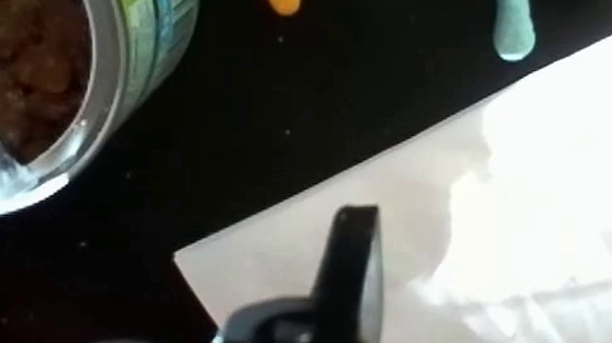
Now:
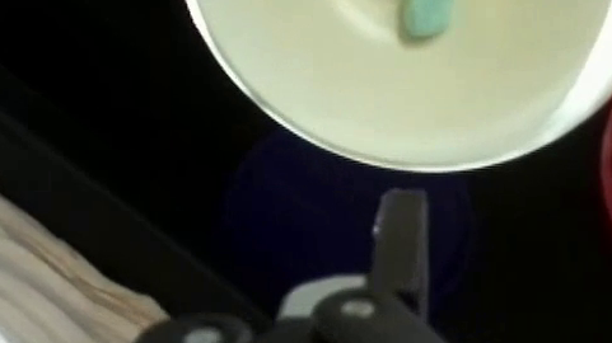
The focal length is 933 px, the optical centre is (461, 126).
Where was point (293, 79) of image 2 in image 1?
out of view
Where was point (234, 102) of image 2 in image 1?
out of view
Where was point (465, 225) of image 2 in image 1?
out of view
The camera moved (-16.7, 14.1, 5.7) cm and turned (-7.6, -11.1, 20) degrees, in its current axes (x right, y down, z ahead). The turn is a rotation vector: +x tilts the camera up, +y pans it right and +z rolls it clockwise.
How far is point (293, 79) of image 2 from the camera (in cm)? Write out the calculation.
In image 1: out of view, so can't triangulate
Estimated depth ≈ 23.4 cm
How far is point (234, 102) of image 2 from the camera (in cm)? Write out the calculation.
In image 1: out of view, so can't triangulate
Estimated depth ≈ 30.5 cm
